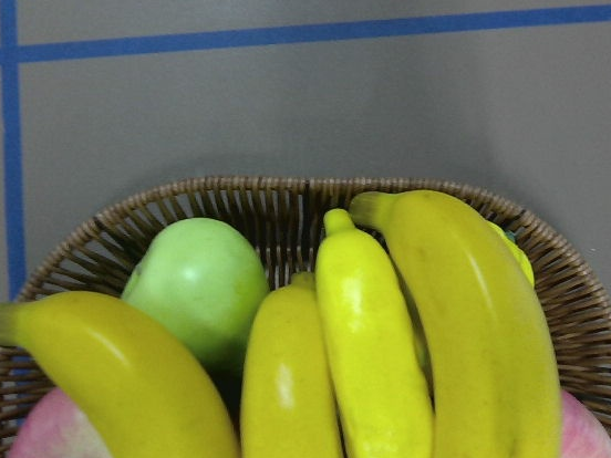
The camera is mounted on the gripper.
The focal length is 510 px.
1. So is the green apple at (196, 281) further from the camera than 30 cm, would you say? Write 1 for yes and 0 for no.
0
2. Has the bananas at (369, 353) got more than 5.5 cm of space between it and the camera? Write 1 for yes and 0 for no.
1
3. From where this photo was taken, how far away is the wicker basket at (241, 194)? [centimetres] Roughly is fine.
Roughly 24 cm.
4. Distance from camera: which is greater, the point at (205, 389) or the point at (334, 76)?
The point at (334, 76).
5. please estimate depth for the point at (151, 97)
[centimetres] Roughly is fine.
Roughly 28 cm.
